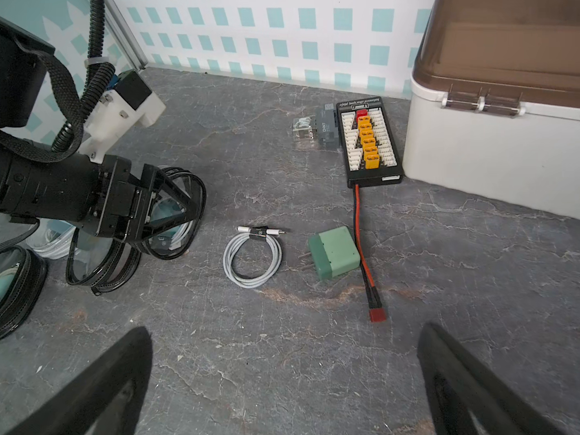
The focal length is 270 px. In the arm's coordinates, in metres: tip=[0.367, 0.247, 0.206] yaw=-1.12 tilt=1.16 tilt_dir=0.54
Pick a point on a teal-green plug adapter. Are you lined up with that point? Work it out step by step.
Teal-green plug adapter: pixel (332, 252)
Going straight down, the gripper lands at: (324, 400)
Gap right in the picture ≈ 0.020 m
Gap up in the picture ≈ 0.116 m
Picture right, in the arm's axes = (cos(yaw), sin(yaw)) = (cos(-1.12), sin(-1.12)) = (0.436, -0.900)
Picture up, in the arm's axes = (-sin(yaw), cos(yaw)) = (0.900, 0.436)
Move = gap right × picture right + gap up × picture up = 0.020 × (0.436, -0.900) + 0.116 × (0.900, 0.436) = (0.113, 0.033) m
Goal = tip + move = (0.367, 0.247) + (0.113, 0.033) = (0.480, 0.280) m
Length of the move = √(0.113² + 0.033²) = 0.118 m
Lined up (within 0.02 m)? 0.118 ≥ 0.02, so no
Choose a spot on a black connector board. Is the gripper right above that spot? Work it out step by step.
Black connector board: pixel (369, 142)
Going straight down, the gripper lands at: (324, 400)
Gap right in the picture ≈ 0.084 m
Gap up in the picture ≈ 0.257 m
Picture right, in the arm's axes = (cos(yaw), sin(yaw)) = (cos(-1.12), sin(-1.12)) = (0.436, -0.900)
Picture up, in the arm's axes = (-sin(yaw), cos(yaw)) = (0.900, 0.436)
Move = gap right × picture right + gap up × picture up = 0.084 × (0.436, -0.900) + 0.257 × (0.900, 0.436) = (0.268, 0.036) m
Goal = tip + move = (0.367, 0.247) + (0.268, 0.036) = (0.635, 0.283) m
Length of the move = √(0.268² + 0.036²) = 0.270 m
Lined up (within 0.02 m)? 0.270 ≥ 0.02, so no
